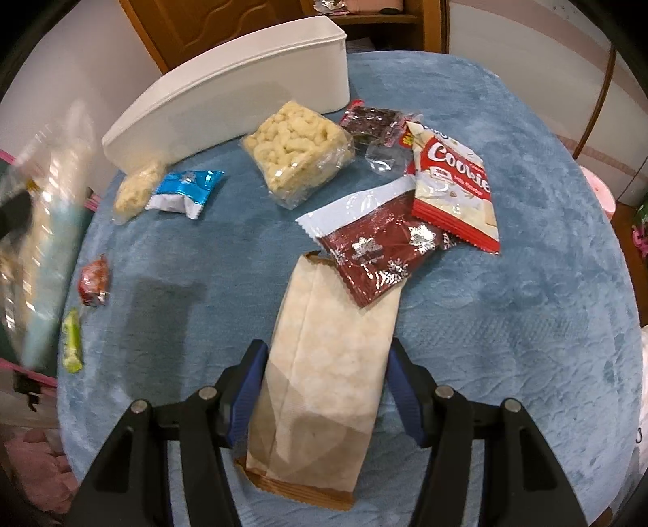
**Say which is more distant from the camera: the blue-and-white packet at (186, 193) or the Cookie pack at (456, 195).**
the blue-and-white packet

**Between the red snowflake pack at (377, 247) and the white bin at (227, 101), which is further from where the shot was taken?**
the white bin

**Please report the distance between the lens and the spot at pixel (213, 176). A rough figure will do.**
0.19 m

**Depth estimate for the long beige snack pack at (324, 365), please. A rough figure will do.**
0.10 m

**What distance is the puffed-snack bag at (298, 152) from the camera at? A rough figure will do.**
0.15 m

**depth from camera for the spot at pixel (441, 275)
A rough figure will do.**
0.13 m

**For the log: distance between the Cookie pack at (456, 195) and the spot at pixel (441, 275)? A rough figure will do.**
0.05 m

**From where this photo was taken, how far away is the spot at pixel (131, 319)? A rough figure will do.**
0.17 m

